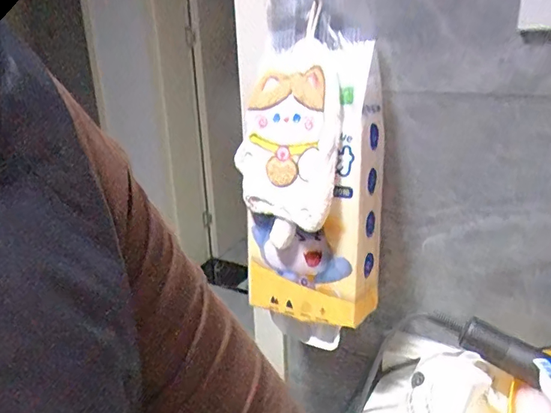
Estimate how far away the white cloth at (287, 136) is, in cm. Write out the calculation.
Edges: (302, 39), (280, 218)
Actual size ≈ 22.0 cm
Size in the image = √((302 − 280)² + (218 − 39)²) = 180 px
Focal length ≈ 480 px
Distance = focal length × actual size ÷ size in the image = 480 × 22.0 ÷ 180 = 58.7 cm
